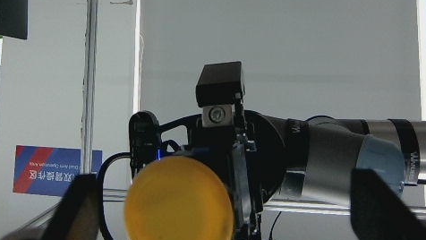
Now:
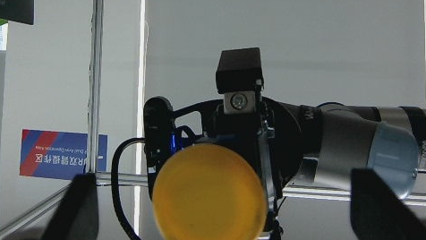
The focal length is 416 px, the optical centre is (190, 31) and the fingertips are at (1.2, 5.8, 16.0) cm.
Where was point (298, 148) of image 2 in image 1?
[281, 161]
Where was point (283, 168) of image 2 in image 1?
[265, 182]
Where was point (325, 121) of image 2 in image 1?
[311, 134]
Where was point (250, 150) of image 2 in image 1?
[222, 163]
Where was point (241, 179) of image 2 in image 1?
[209, 190]
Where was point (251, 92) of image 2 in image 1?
[230, 106]
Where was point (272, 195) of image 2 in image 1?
[249, 208]
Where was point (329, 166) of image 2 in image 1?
[315, 179]
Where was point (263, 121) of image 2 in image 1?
[241, 134]
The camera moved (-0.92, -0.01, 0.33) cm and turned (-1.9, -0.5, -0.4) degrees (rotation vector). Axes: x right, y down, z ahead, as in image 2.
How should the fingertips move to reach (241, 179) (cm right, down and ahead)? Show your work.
Match in image 1: (209, 190)
Lens distortion: small
Without the rotation = (209, 190) rotated by (1.9, 0.5, 0.4) degrees = (211, 175)
Shift in x = 211 − 241 = -30 px
Pixels from centre = 211 − 190 = 21 px
Depth = (focal length × move right − pixels from centre × move ahead) ÷ shift = (416 × (-0.92) − 21 × 0.33) ÷ (-30) = (-382.72 − 6.93) ÷ (-30) = -389.65 ÷ (-30) = 13.0 cm
Right of the camera = (x − centre x) × depth ÷ focal length = (241 − 190) × 13.0 ÷ 416 = 1.6 cm
Down from the camera = (y − centre y) × depth ÷ focal length = (179 − 31) × 13.0 ÷ 416 = 4.6 cm
From the fingertips = (right, down, depth) − fingertips = (1.6, 4.6, 13.0) − (1.2, 5.8, 16.0) = (0.4, -1.2, -3.0) cm
Between the fingers? maybe
